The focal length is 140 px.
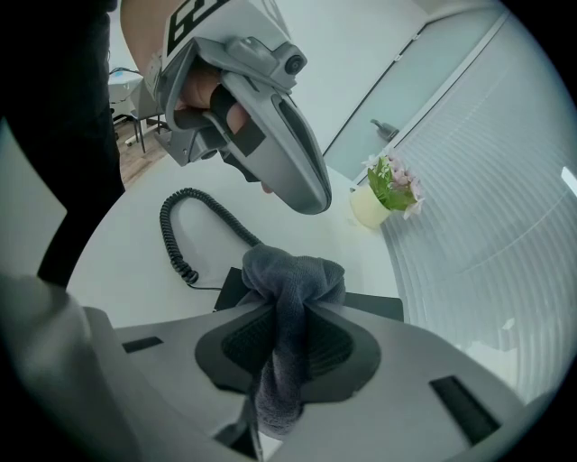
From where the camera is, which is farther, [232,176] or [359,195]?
[359,195]

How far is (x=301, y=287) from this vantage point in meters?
0.099

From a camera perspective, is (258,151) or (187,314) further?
(187,314)

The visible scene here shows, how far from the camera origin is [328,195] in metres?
0.095

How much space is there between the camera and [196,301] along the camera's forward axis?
4.61 inches

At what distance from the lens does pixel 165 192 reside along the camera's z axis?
0.520 feet

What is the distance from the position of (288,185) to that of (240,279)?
10.1 centimetres

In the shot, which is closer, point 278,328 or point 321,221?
point 278,328

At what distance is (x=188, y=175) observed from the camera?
19.2 centimetres

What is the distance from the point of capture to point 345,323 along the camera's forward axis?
0.063 meters

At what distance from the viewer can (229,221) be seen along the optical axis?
0.178 meters

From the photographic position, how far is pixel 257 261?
114 mm

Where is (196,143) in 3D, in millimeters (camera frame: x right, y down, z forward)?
(-75, -71, 86)

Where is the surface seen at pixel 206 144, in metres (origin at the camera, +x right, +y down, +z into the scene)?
(-0.066, -0.069, 0.088)

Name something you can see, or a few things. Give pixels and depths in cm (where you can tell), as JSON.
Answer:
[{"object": "cloth", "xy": [291, 280], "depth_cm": 9.9}, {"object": "coiled cord", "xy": [168, 229]}, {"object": "phone", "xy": [371, 305], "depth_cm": 11.3}]

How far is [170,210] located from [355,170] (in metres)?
0.932

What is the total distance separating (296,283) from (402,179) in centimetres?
37.3
